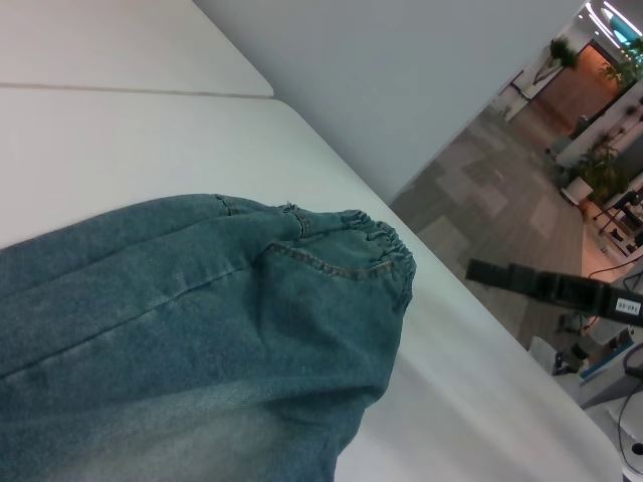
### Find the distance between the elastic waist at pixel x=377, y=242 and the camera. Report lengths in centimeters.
51.5

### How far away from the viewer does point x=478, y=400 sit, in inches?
21.8

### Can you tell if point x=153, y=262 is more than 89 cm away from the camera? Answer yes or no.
No.

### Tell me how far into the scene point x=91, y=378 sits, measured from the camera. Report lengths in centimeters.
29.4

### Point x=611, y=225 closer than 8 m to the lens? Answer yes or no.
Yes.

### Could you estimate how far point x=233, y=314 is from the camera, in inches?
15.4

